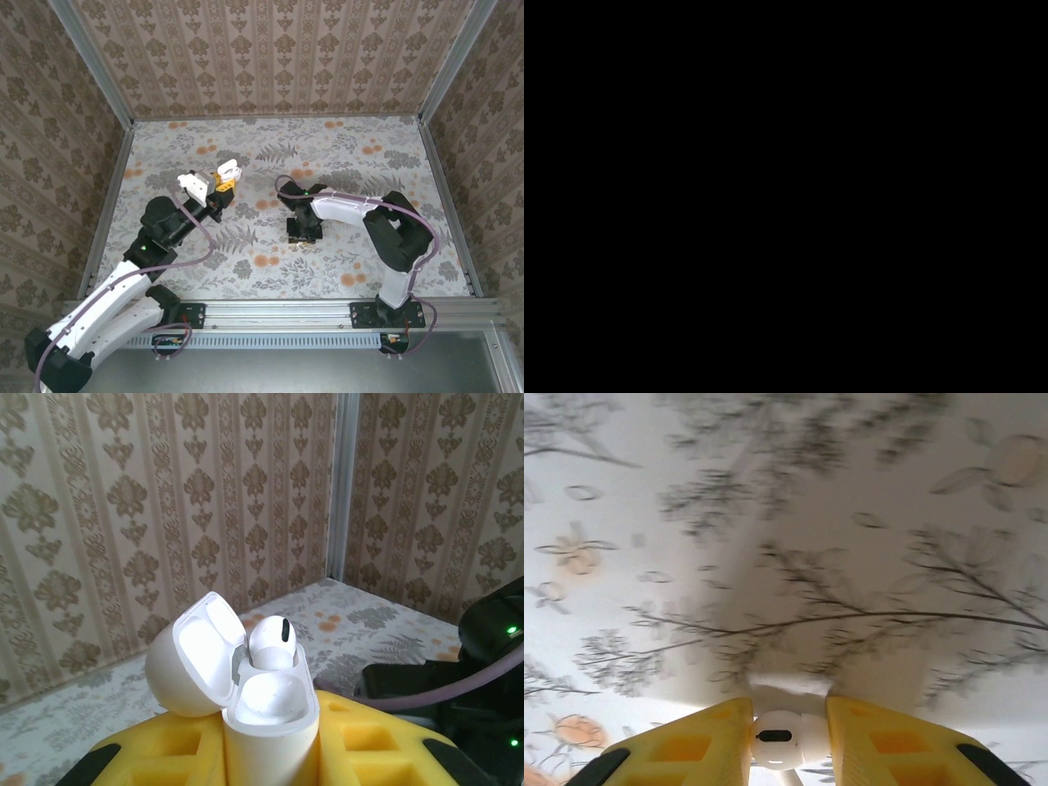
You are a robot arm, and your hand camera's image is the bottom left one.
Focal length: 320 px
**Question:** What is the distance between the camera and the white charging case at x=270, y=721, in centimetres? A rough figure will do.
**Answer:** 7 centimetres.

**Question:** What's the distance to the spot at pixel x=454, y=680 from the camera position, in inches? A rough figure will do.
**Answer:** 9 inches.

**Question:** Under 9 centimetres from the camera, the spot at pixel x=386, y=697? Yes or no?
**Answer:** No.

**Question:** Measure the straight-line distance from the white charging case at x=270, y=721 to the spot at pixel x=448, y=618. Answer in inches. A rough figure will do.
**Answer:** 33 inches.

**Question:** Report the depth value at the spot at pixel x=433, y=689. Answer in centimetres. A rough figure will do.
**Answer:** 22 centimetres.

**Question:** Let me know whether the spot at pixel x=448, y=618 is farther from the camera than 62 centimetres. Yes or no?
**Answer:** Yes.

